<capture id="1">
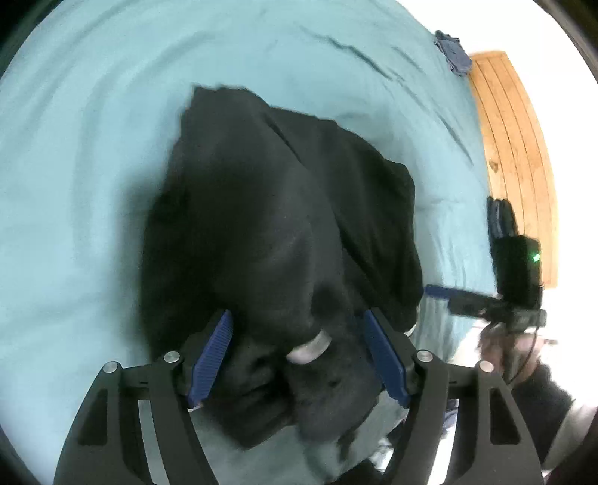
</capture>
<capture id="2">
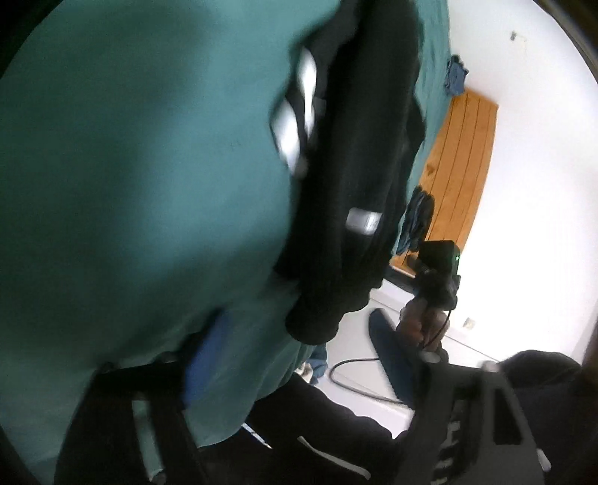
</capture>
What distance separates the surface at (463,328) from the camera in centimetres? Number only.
130.1
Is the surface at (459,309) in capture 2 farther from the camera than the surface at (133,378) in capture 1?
Yes.
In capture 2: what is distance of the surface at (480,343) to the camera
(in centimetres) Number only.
120.5
